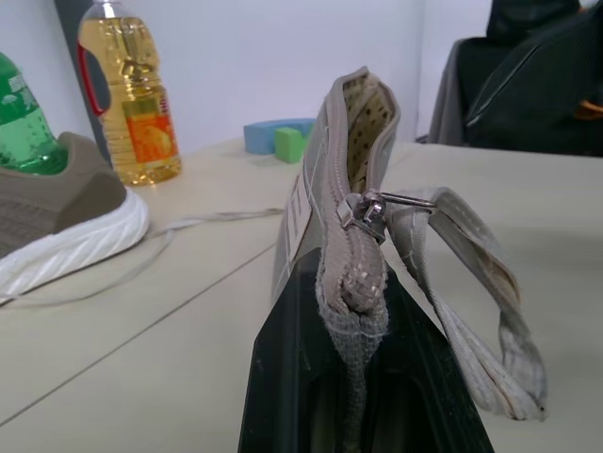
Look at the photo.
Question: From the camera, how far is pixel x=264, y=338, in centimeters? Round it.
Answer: about 6cm

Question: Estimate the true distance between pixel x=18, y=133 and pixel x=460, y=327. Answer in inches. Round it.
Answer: about 13in

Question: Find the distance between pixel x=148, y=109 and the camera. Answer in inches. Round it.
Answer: about 20in

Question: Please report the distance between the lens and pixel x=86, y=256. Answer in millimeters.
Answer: about 318mm

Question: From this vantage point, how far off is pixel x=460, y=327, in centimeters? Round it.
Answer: about 8cm

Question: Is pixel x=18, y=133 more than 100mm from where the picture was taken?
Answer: yep

